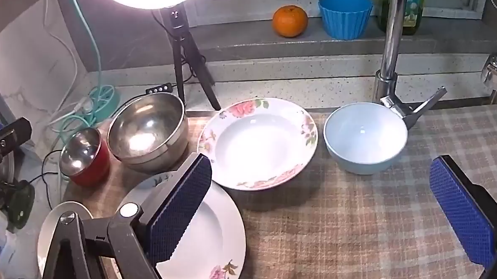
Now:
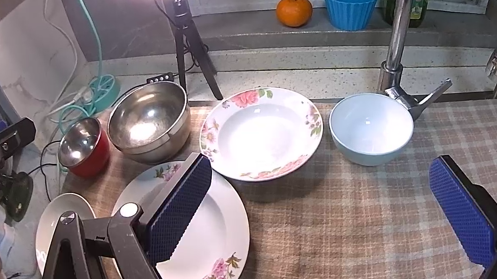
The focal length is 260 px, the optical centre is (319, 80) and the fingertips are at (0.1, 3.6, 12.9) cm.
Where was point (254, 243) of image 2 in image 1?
[251, 251]
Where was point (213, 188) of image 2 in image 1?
[210, 195]
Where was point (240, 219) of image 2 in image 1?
[236, 228]
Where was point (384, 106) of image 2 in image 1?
[378, 115]
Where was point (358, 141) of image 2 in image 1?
[352, 150]
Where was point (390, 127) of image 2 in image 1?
[385, 136]
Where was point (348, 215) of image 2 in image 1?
[343, 223]
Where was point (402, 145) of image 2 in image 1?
[397, 154]
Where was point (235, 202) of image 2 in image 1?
[232, 211]
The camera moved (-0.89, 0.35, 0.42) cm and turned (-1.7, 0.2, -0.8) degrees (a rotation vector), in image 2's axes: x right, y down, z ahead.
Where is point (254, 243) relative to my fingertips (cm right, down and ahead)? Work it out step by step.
Same point in image 1: (251, 251)
Lens distortion: too large to triangulate
Depth by eye ≈ 25.8 cm
Right of the camera ≈ -7.7 cm
Down from the camera ≈ 19.3 cm
Offset = (right, down, depth) - fingertips = (-7.7, 19.3, 25.8) - (0.1, 3.6, 12.9) = (-7.8, 15.7, 12.9) cm
Would closing now pinch that exact spot? no
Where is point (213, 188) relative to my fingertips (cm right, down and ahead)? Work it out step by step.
Same point in image 1: (210, 195)
Lens distortion: too large to triangulate
Depth by eye ≈ 28.9 cm
Right of the camera ≈ -13.4 cm
Down from the camera ≈ 13.6 cm
Offset = (right, down, depth) - fingertips = (-13.4, 13.6, 28.9) - (0.1, 3.6, 12.9) = (-13.5, 10.0, 16.0) cm
Would closing now pinch that exact spot? no
